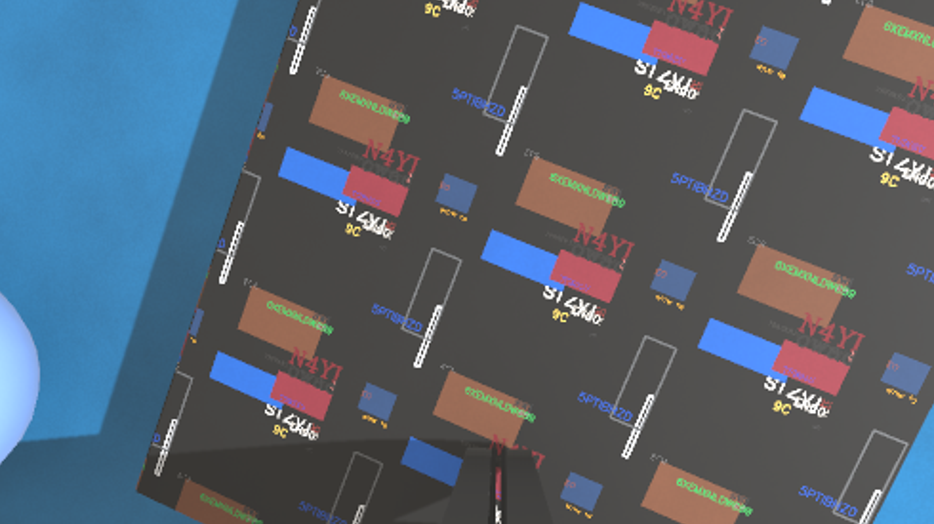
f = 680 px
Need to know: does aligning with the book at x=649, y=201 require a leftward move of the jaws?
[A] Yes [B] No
[B] No
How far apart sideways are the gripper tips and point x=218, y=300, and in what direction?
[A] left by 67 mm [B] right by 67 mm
[A] left by 67 mm
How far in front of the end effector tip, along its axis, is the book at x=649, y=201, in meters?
0.015 m
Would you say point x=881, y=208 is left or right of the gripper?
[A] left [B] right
[B] right
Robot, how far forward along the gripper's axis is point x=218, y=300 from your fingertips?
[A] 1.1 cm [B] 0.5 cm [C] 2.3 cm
[C] 2.3 cm
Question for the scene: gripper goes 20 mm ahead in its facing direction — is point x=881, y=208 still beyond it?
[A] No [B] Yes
[A] No
